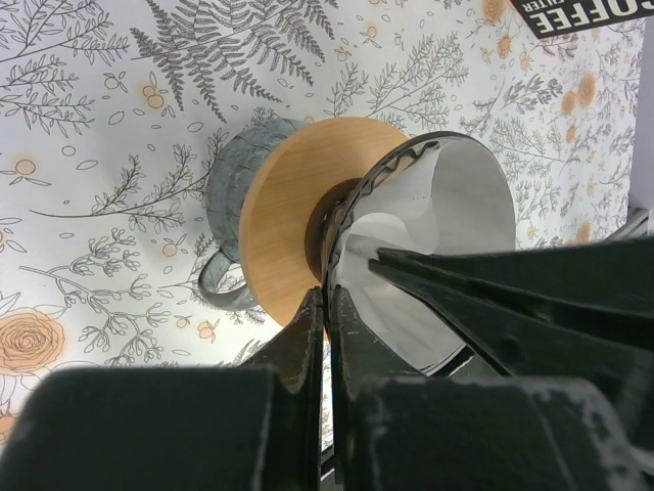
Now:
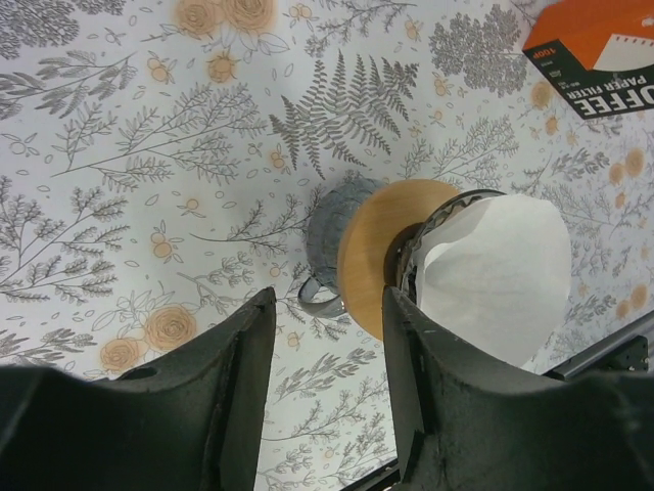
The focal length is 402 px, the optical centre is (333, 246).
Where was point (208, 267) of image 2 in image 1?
[69, 254]
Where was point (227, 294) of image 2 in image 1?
[104, 286]
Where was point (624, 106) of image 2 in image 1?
[587, 20]
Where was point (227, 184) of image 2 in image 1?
[78, 135]
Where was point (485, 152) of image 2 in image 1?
[430, 81]
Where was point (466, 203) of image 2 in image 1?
[417, 152]
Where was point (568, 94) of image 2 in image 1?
[524, 6]
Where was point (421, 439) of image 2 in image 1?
on the gripper
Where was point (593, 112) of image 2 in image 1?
[550, 28]
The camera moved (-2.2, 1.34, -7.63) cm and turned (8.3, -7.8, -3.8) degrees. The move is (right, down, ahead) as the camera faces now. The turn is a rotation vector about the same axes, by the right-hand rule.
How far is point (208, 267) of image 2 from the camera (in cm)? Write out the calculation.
Match in image 1: (69, 254)
Lens distortion: small
With the camera's turn undone = (69, 254) rotated by (-8.3, 7.8, 3.8) degrees = (137, 295)
Shift in x = 137 - 208 = -71 px
Pixels from centre = 137 - 333 = -196 px
Depth = (focal length * move right - pixels from centre * move ahead) / shift = (402 * (-2.2) - (-196) * (-7.63)) / (-71) = (-884.4 - 1495.48) / (-71) = -2379.88 / (-71) = 33.5 cm
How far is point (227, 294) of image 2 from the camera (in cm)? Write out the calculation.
Match in image 1: (104, 286)
Lens distortion: small
With the camera's turn undone = (104, 286) rotated by (-8.3, 7.8, 3.8) degrees = (164, 328)
Shift in x = 164 - 227 = -63 px
Pixels from centre = 164 - 333 = -169 px
Depth = (focal length * move right - pixels from centre * move ahead) / shift = (402 * (-2.2) - (-169) * (-7.63)) / (-63) = (-884.4 - 1289.47) / (-63) = -2173.87 / (-63) = 34.5 cm
